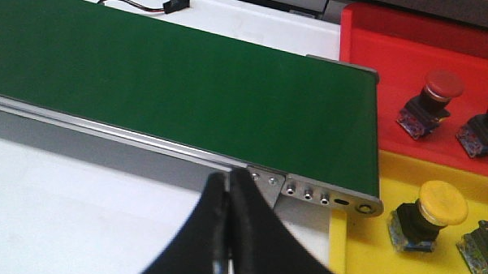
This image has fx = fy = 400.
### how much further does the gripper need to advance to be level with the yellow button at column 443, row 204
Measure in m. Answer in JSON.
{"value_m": 0.170}

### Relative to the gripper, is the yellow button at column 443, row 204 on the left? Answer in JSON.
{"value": false}

